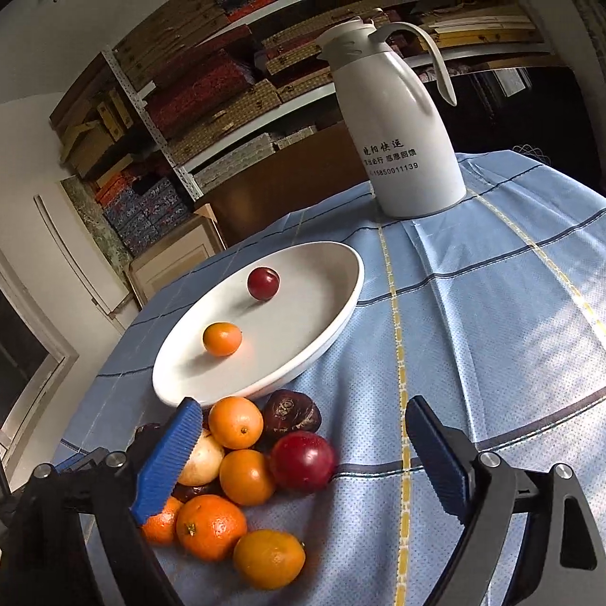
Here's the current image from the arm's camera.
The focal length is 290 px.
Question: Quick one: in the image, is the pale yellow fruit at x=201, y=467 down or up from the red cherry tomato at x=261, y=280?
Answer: down

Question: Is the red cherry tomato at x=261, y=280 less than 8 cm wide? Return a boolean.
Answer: true

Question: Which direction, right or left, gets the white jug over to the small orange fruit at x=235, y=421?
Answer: left

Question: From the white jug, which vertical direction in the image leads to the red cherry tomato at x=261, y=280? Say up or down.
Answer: down

